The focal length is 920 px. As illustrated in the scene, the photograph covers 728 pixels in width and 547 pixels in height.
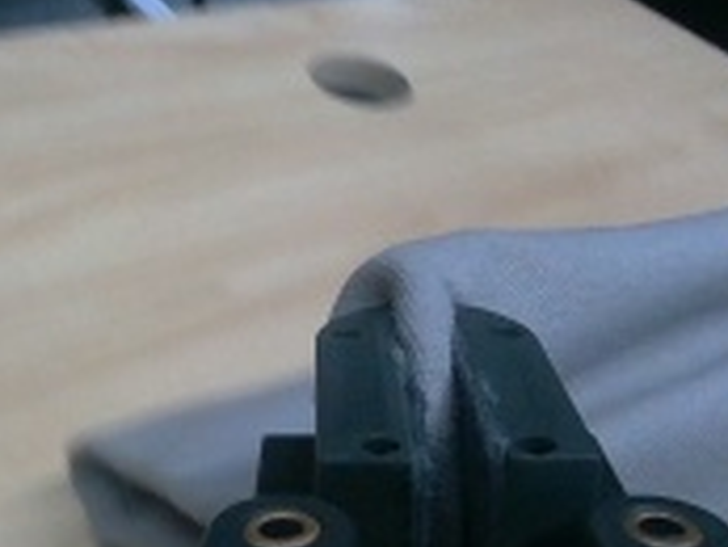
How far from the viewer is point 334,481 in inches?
3.00

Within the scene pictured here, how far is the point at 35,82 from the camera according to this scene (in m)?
0.392

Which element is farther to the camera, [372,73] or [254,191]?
[372,73]

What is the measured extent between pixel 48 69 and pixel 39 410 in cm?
20.1

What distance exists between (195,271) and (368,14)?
249 mm

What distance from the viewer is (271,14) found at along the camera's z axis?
0.488 metres

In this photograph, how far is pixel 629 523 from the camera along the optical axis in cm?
7.1

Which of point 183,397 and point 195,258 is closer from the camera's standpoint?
point 183,397

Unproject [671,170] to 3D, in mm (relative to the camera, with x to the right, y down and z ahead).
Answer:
(143, -47, 438)

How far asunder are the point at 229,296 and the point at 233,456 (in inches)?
3.50

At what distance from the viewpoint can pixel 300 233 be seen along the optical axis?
34.3 cm

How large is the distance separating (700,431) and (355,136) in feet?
0.867

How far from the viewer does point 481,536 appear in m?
0.078

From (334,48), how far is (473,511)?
0.415m

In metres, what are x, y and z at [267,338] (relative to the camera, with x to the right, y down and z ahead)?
(-0.032, 0.022, 0.295)

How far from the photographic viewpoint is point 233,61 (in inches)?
17.39

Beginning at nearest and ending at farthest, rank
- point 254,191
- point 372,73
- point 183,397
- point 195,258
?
point 183,397 < point 195,258 < point 254,191 < point 372,73

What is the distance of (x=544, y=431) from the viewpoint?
0.259 ft

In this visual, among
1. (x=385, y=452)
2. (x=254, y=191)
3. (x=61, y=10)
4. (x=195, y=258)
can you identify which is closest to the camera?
(x=385, y=452)

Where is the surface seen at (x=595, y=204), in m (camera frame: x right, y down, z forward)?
(0.099, -0.029, 0.402)

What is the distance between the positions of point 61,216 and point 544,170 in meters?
0.210

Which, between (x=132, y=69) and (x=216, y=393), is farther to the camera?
(x=132, y=69)

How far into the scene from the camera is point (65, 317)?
0.932 ft
